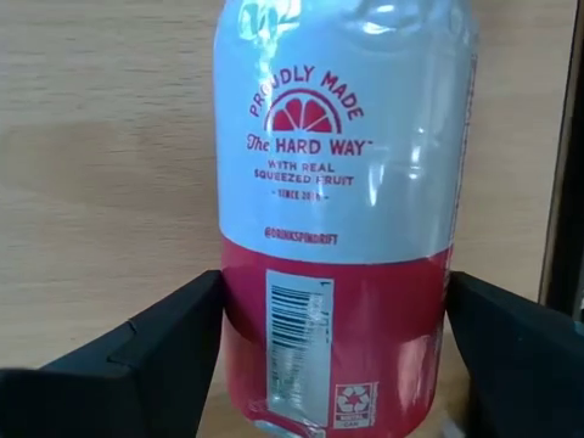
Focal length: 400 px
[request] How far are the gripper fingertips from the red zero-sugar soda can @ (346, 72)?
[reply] approx. 5.8 cm
